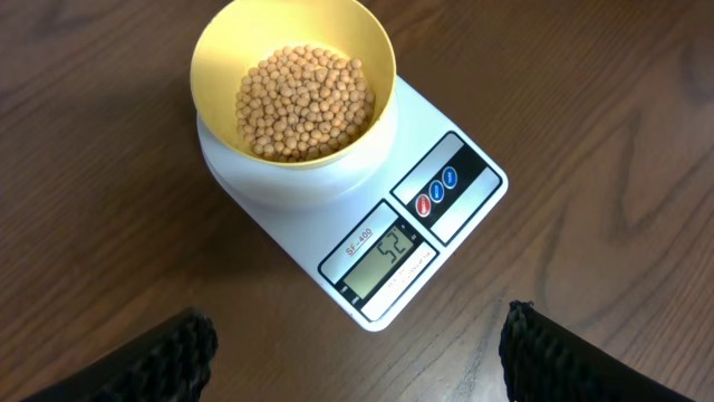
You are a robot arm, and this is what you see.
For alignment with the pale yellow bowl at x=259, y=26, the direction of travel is left.
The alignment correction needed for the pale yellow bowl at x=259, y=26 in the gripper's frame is 0.065 m left and 0.072 m up.
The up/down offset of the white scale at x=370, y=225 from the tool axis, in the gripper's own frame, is 0.054 m down.
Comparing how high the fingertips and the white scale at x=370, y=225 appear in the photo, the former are lower.
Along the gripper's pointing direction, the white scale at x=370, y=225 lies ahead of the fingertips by 0.150 m.
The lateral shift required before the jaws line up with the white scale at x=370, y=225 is 0.008 m right.
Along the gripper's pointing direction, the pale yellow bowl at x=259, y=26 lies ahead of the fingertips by 0.188 m.
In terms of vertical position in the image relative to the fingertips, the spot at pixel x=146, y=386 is further down.
